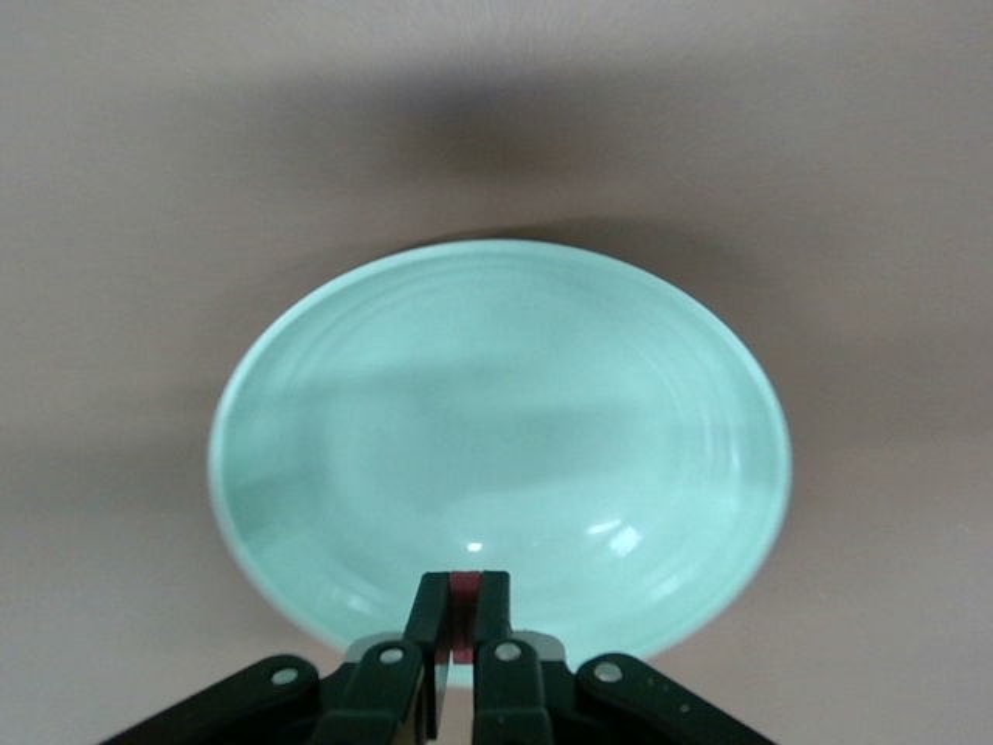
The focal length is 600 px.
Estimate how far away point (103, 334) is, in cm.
20.5
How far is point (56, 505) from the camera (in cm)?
24.4
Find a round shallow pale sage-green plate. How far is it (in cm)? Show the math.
Position in the image: (529, 410)
Opposite edges: (214, 426), (788, 472)
Apparent size = sqrt((788 - 214)**2 + (472 - 426)**2) = 576 px
Actual size ~ 18.8 cm
Distance = focal length * actual size / apparent size = 600 * 18.8 / 576 = 19.6 cm
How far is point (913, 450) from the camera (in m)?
0.231
